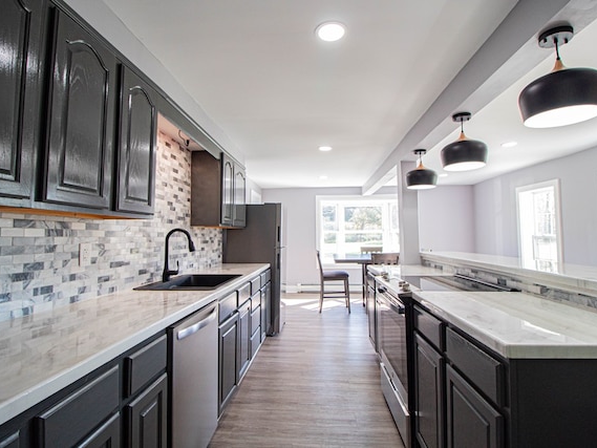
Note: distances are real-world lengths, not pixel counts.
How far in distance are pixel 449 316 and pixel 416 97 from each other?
1955 millimetres

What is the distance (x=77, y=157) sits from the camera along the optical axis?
1.23 meters

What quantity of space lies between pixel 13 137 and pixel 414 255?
11.1ft

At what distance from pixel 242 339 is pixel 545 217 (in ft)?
17.4

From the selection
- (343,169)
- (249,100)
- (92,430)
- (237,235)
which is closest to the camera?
(92,430)

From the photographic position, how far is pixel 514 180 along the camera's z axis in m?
5.64

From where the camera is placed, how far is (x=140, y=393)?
1.14 metres

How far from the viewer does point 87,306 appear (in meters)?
1.49

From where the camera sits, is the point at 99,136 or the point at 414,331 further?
the point at 414,331

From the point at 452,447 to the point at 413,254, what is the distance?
2.40 meters

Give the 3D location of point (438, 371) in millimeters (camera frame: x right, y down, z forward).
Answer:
(621, 658, 1367)

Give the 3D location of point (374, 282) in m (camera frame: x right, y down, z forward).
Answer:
(0.73, 0.57, 2.98)

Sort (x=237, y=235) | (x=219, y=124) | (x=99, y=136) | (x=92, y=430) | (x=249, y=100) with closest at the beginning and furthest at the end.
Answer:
1. (x=92, y=430)
2. (x=99, y=136)
3. (x=249, y=100)
4. (x=219, y=124)
5. (x=237, y=235)

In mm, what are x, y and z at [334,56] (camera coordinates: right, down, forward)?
(229, -1076, 1974)

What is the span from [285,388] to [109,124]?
2276 millimetres

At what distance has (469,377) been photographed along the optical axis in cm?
111

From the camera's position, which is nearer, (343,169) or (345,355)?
(345,355)

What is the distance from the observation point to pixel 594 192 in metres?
4.04

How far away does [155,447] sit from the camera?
1.24m

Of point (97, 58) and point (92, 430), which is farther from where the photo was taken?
point (97, 58)

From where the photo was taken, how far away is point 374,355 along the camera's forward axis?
3.25 metres

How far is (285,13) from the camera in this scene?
1.59 m

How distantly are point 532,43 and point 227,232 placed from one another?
3419 mm
